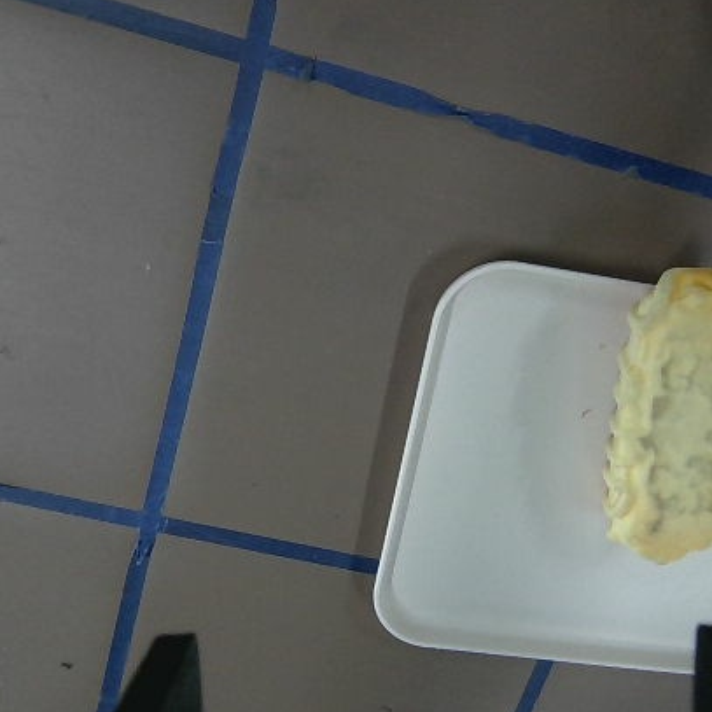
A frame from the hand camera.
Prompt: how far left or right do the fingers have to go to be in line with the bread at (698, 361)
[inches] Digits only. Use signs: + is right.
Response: +4.9

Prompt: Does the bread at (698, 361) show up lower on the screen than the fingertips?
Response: no

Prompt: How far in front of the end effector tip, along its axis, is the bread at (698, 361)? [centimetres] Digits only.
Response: 19.5

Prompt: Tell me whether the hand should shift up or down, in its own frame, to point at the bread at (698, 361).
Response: up

